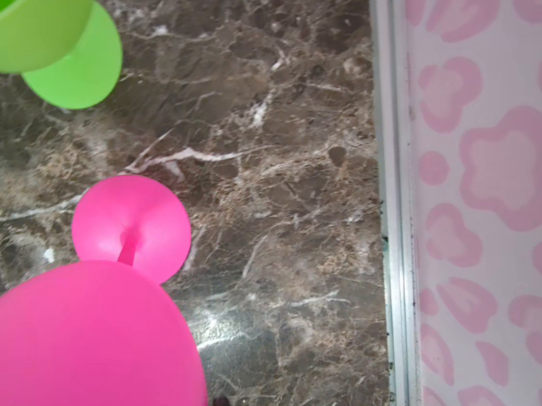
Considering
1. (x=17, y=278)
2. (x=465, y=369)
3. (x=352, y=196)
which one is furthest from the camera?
(x=465, y=369)

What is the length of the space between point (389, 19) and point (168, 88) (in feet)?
0.677

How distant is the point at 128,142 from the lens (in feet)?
0.793

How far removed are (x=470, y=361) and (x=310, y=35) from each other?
1.128 ft

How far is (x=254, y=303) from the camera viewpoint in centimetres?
29.7

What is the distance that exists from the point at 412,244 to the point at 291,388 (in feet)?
0.667

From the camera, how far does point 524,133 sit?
29.4 centimetres

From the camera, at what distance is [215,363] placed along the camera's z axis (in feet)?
0.958

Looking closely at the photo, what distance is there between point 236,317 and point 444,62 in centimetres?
28.9

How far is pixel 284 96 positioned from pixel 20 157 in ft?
0.699

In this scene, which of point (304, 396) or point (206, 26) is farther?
point (304, 396)

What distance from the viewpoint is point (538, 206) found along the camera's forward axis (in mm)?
295

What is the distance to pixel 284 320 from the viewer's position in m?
0.311

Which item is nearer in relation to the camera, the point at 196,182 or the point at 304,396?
the point at 196,182

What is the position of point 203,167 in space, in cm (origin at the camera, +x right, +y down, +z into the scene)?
(-5.7, -2.7, 26.5)

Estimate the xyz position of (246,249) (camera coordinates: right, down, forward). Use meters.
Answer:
(-0.023, 0.039, 0.287)

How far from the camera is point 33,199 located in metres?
0.221

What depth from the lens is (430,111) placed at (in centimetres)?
36.5

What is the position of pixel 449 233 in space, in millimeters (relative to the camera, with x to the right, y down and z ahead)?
(174, 32, 370)

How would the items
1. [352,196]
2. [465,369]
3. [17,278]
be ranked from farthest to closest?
[465,369] → [352,196] → [17,278]

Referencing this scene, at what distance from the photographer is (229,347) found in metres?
0.295

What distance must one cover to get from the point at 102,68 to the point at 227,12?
10.3cm

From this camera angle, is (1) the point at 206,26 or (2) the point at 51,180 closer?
(2) the point at 51,180
